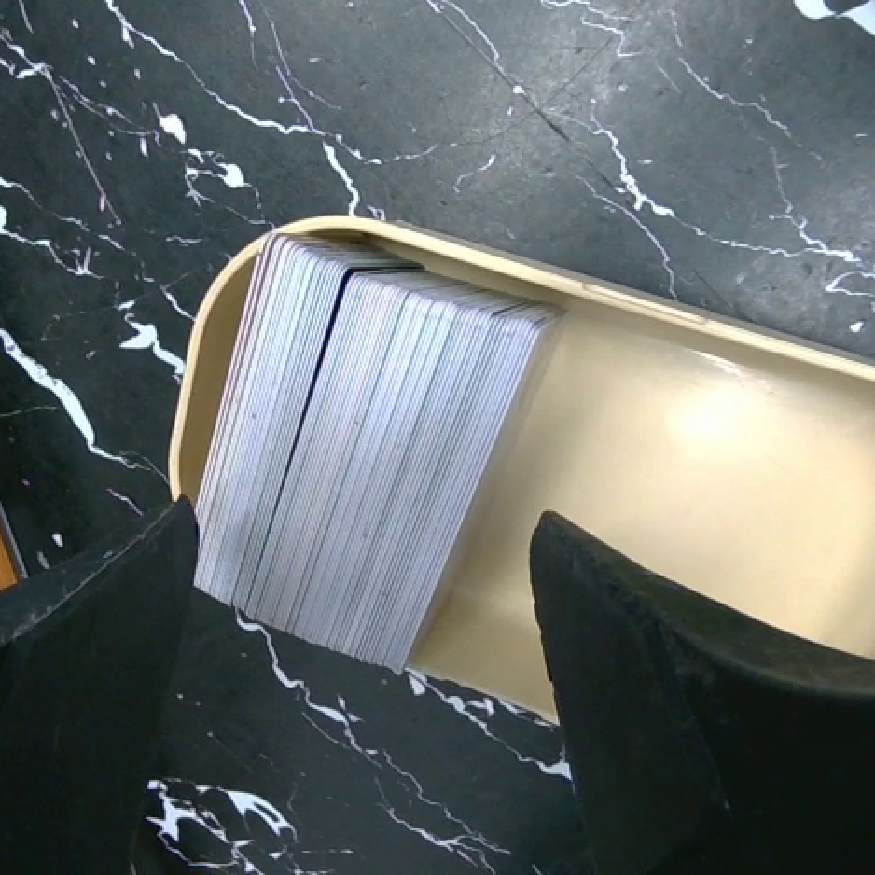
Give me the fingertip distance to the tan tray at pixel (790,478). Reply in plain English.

My estimate: 11.7 centimeters.

